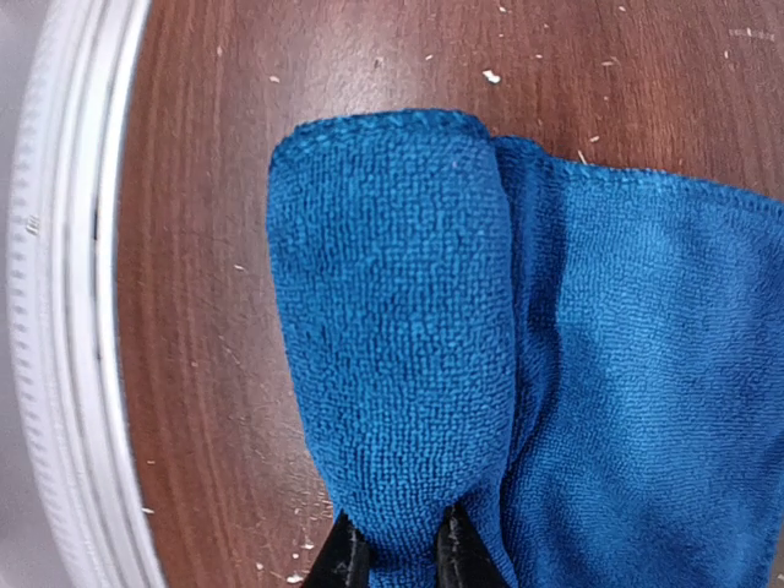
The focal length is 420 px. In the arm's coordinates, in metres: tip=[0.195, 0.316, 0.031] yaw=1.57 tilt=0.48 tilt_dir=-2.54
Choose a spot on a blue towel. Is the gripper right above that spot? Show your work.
Blue towel: pixel (532, 337)
Where the gripper would land: (404, 514)
Error right in the picture ≈ 0.028 m
Error up in the picture ≈ 0.043 m
Picture right, in the arm's axes = (cos(yaw), sin(yaw)) = (cos(1.57), sin(1.57)) = (0.001, 1.000)
Picture up, in the arm's axes = (-sin(yaw), cos(yaw)) = (-1.000, 0.001)
Move = error right × picture right + error up × picture up = 0.028 × (0.001, 1.000) + 0.043 × (-1.000, 0.001) = (-0.043, 0.028) m
Goal = tip + move = (0.195, 0.316) + (-0.043, 0.028) = (0.152, 0.344) m
Distance to move = √((-0.043)² + 0.028²) = 0.051 m
Lined up (within 0.02 m)? 0.051 ≥ 0.02, so no
